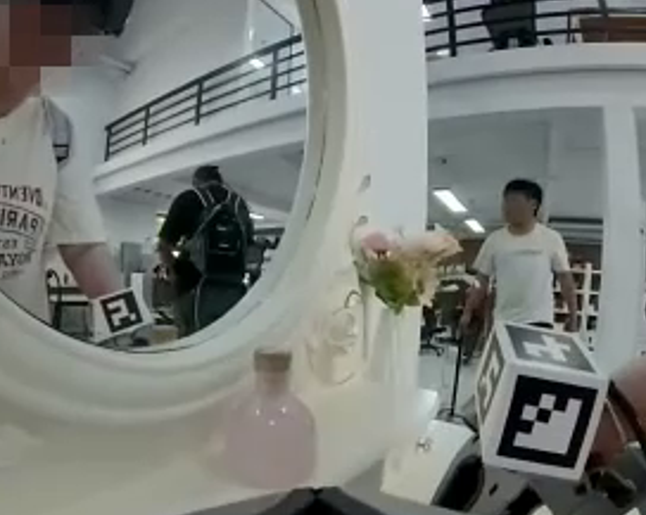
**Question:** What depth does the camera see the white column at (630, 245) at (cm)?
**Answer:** 202.0

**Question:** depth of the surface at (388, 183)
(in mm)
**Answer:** 643

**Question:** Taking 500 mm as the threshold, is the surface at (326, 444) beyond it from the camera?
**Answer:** No

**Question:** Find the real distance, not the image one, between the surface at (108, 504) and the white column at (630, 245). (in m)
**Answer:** 2.875

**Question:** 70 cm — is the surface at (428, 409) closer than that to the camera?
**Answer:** Yes

